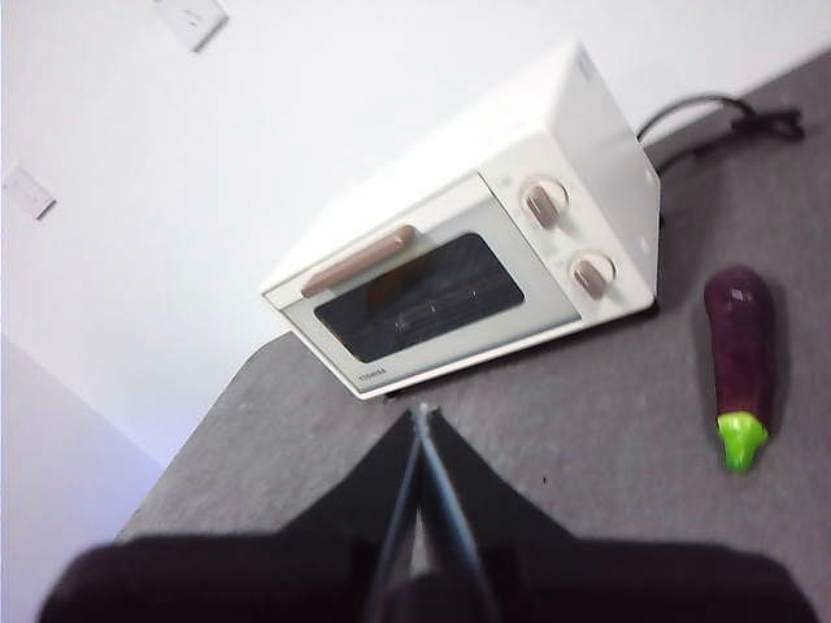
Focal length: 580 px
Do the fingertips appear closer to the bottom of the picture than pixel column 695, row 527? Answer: No.
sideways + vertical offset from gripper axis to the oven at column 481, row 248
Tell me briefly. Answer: Shift 48 millimeters to the right and 59 millimeters down.
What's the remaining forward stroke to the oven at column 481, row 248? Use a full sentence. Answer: The oven at column 481, row 248 lies ahead of the gripper tips, along the gripper axis, by 366 millimeters.
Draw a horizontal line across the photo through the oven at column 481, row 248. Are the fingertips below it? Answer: Yes.
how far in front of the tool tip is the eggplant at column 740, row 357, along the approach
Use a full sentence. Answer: Counting only the direction the gripper points, the eggplant at column 740, row 357 is ahead of the jaw tips by 225 millimeters.
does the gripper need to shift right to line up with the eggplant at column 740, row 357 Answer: Yes
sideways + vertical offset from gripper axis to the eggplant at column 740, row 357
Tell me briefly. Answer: Go 202 millimeters to the right and 93 millimeters down.
